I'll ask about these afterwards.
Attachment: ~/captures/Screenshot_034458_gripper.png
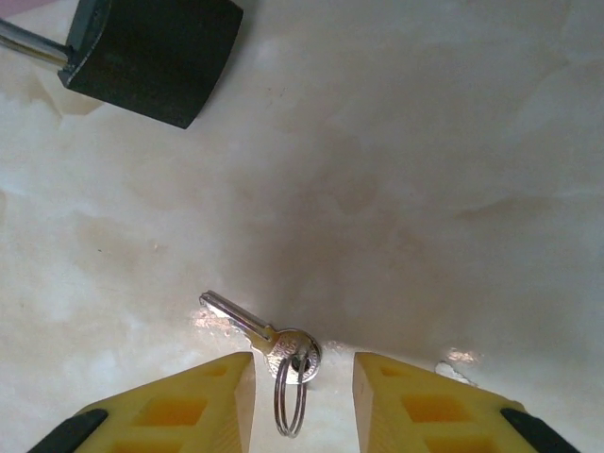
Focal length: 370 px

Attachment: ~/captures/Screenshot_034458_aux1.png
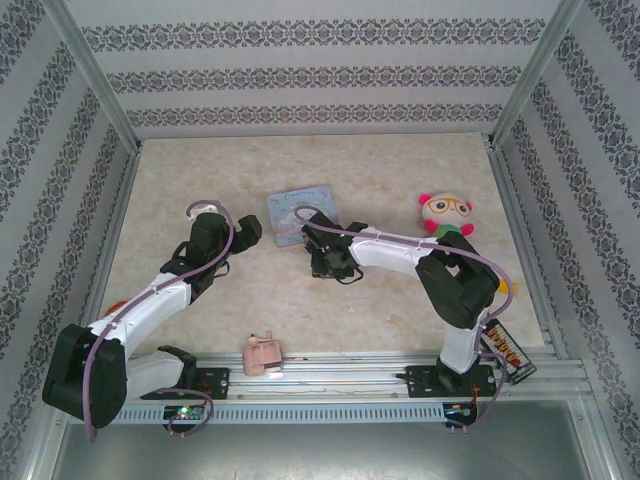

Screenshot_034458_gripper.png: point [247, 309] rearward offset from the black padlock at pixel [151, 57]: 3.3 centimeters
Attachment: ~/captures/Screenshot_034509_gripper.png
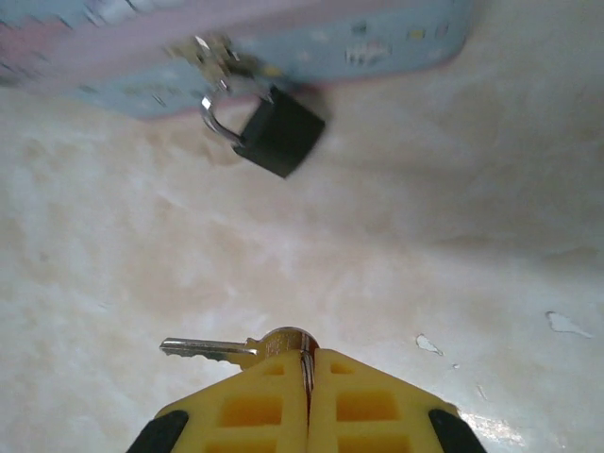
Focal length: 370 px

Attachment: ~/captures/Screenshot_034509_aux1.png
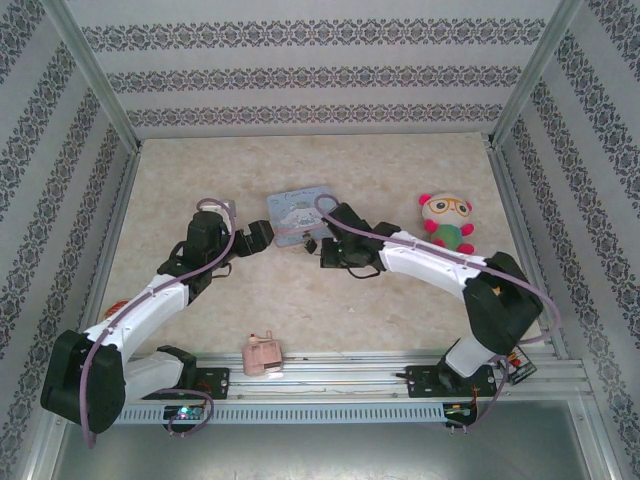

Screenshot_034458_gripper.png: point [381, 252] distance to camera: 9.7 centimeters
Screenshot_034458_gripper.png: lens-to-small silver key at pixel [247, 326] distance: 11.0 centimeters
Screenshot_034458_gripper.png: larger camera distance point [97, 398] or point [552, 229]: point [97, 398]
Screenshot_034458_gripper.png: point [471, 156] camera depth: 8.8 centimeters
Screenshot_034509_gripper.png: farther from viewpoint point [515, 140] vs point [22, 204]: point [22, 204]
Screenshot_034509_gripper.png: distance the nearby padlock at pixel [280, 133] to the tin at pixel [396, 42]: 5.5 centimeters
